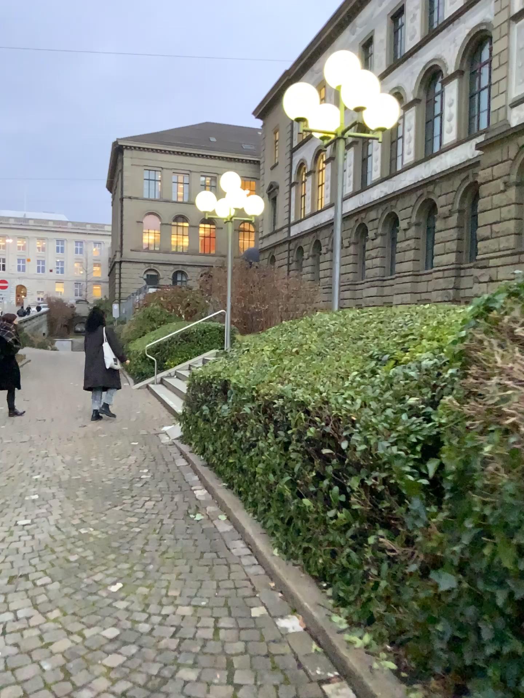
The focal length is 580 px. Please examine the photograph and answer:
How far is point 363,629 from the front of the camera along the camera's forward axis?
2.50 meters

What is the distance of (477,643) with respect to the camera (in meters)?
1.86

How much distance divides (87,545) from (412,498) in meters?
2.31

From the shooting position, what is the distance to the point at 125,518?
4.26 metres

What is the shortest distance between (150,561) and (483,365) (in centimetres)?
235

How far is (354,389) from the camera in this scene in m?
3.33

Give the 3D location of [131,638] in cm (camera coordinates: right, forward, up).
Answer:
(-60, 265, -136)

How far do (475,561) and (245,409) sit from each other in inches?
106

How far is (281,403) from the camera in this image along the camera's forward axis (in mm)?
3893

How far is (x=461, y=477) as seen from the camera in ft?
7.19

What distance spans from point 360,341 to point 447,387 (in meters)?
1.36

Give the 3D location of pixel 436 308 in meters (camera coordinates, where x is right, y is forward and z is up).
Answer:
(1.27, 4.19, 0.24)

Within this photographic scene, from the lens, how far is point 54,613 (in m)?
2.87

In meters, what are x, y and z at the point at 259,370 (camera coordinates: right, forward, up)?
(-0.01, 4.84, -0.25)

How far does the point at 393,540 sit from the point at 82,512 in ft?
9.01

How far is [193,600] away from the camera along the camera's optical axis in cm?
302

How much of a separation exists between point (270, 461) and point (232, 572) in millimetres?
716

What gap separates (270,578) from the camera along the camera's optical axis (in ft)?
10.6
